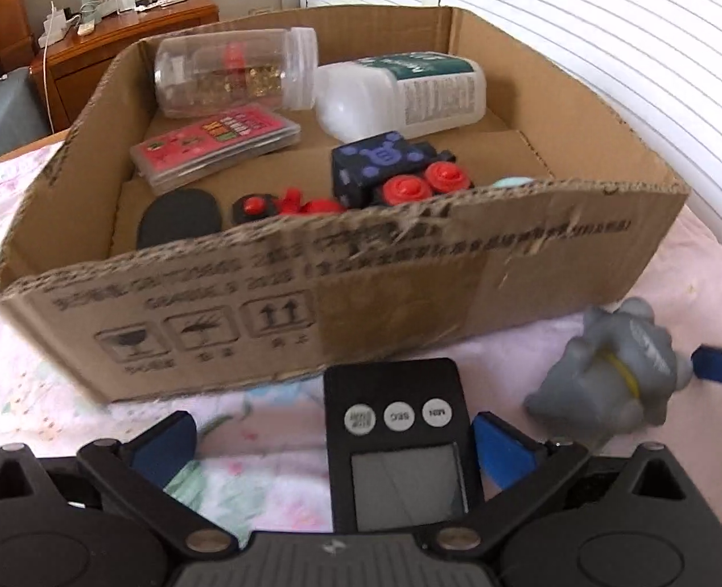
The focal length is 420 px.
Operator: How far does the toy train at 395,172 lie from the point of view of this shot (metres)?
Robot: 0.174 m
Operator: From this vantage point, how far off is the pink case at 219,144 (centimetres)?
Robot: 21.0 cm
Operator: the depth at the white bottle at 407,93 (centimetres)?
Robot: 19.7 cm
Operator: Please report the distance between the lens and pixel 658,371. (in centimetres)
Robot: 12.7 cm
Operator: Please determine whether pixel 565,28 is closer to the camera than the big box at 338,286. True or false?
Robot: false
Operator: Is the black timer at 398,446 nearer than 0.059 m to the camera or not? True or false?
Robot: false
